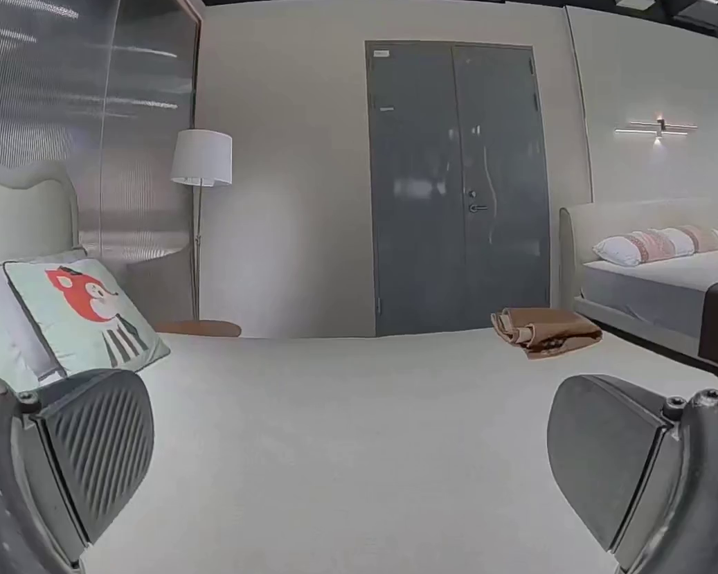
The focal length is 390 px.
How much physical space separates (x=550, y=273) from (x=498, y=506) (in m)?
2.930

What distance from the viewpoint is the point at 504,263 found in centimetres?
303.4

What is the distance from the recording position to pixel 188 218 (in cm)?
271.3

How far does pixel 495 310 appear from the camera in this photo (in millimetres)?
3101

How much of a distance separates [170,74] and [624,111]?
3.833m

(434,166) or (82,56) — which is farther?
(434,166)

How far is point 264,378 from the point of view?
1.036m

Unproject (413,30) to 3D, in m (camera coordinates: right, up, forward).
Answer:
(0.449, 2.022, 2.661)

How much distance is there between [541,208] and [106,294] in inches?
119.15

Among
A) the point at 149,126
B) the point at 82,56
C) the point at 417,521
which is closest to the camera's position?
the point at 417,521

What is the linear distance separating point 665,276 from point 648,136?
73.75 inches

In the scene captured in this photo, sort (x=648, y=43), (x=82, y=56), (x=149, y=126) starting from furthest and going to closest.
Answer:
(x=648, y=43) > (x=149, y=126) > (x=82, y=56)

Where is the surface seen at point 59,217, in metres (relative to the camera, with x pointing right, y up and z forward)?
(-1.155, 0.201, 1.226)

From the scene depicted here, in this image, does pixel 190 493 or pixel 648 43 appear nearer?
pixel 190 493

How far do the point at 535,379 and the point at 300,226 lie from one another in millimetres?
2249

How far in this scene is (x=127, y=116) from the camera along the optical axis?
5.865ft

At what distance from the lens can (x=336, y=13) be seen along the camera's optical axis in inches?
103.03

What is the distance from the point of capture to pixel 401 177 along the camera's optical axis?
9.428ft

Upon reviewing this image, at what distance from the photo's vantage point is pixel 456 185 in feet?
9.523

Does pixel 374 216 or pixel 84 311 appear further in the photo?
pixel 374 216

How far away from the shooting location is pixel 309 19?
2621 millimetres

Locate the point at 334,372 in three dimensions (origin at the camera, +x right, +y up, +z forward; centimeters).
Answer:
(-6.6, -23.8, 108.8)

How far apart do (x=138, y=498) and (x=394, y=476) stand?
1.327 feet
